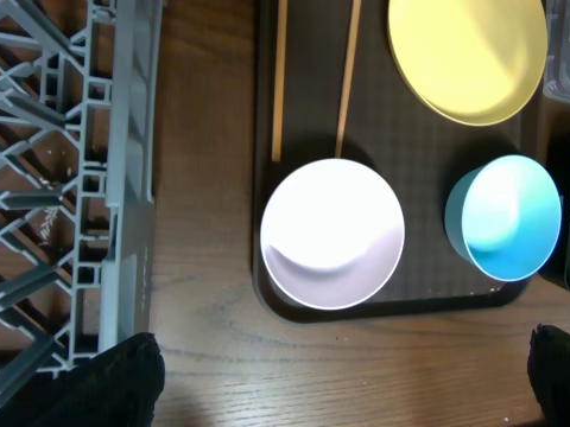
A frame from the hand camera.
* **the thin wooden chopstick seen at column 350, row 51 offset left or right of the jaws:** right 0.4in
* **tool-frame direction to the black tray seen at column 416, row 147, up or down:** down
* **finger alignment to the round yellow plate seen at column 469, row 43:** right 5.2in, up 2.2in
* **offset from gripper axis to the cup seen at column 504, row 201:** right 6.8in, down 3.7in
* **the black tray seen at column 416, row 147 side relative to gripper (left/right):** right
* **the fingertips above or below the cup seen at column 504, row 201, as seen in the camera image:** below
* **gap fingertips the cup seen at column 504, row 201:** 14.1in
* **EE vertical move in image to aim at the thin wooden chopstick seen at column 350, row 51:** up
